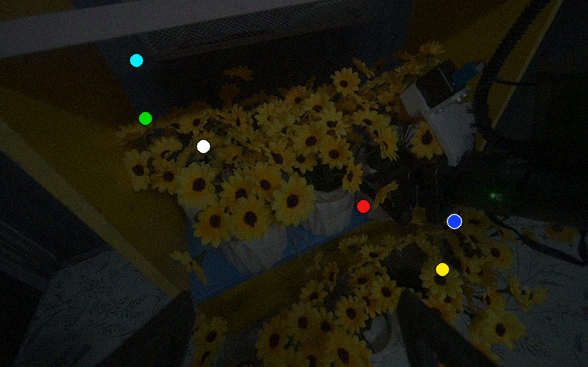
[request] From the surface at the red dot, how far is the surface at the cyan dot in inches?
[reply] About 18.3 inches.
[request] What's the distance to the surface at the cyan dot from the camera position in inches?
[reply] Roughly 14.8 inches from the viewpoint.
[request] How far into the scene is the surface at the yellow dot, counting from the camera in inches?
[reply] It's 9.3 inches away.
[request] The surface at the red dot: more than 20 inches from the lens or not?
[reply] No.
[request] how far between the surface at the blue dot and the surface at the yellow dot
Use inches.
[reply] approx 3.5 inches
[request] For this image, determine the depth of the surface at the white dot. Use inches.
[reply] 9.0 inches.
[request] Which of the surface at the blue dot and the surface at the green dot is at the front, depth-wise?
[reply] Should be the surface at the green dot.
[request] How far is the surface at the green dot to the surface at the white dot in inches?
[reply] That's roughly 3.1 inches.
